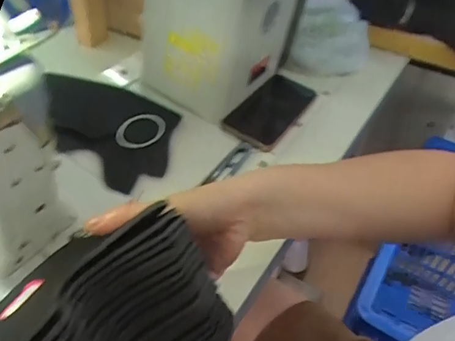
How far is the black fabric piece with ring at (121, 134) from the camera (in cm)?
49.3
